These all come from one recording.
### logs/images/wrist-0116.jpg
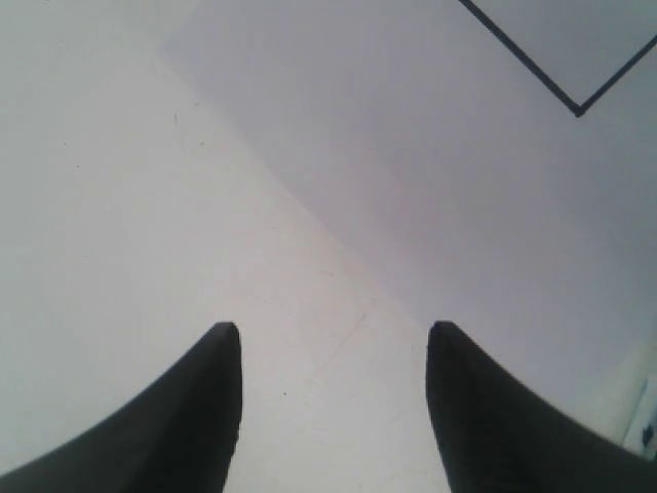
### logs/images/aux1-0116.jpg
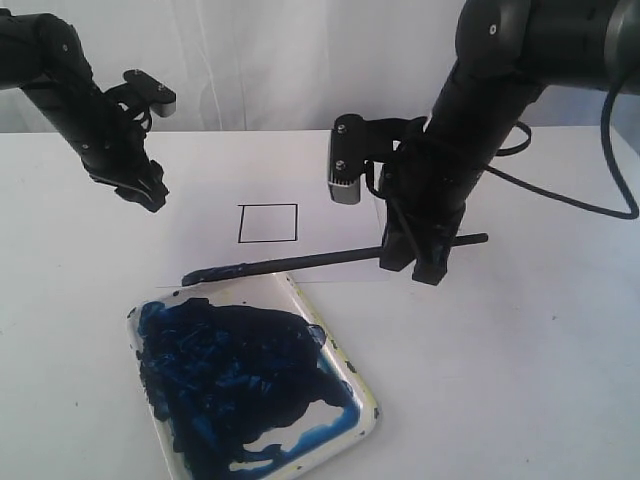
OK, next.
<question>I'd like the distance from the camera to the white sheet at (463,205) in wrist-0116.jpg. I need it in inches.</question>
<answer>7.7 inches</answer>
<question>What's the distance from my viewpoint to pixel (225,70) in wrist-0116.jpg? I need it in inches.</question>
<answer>8.3 inches</answer>
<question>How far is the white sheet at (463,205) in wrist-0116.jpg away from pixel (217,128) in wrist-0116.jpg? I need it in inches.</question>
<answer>4.1 inches</answer>
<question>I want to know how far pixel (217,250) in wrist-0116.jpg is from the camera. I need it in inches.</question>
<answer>8.2 inches</answer>
